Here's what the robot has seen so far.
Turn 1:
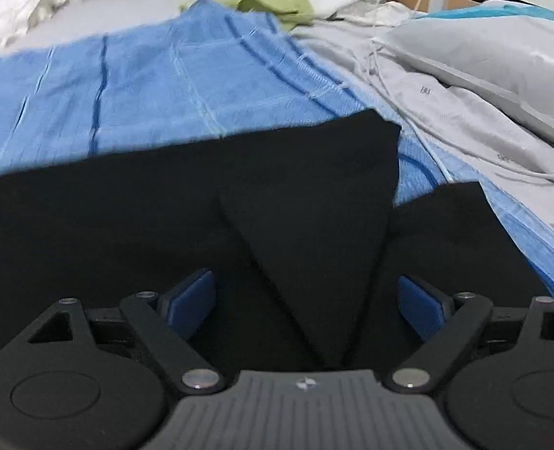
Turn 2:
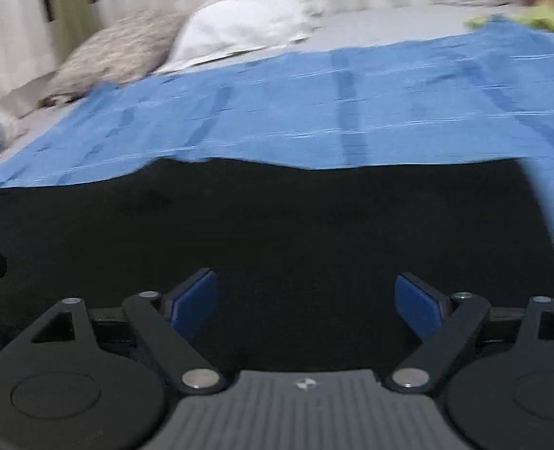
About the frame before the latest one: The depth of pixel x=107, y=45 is 46.4 cm.
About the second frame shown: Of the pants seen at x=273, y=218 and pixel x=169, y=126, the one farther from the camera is pixel x=169, y=126.
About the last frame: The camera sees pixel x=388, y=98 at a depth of 43.2 cm.
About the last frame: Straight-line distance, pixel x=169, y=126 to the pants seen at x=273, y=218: 34.7 cm.
